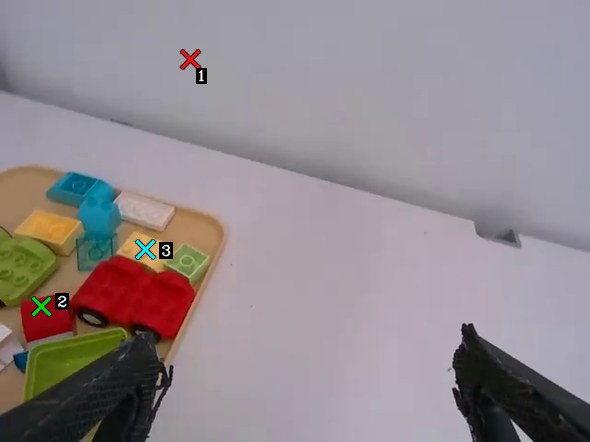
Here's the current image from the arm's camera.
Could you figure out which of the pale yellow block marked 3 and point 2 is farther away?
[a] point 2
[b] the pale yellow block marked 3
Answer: b
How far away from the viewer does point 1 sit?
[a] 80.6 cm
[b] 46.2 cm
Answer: b
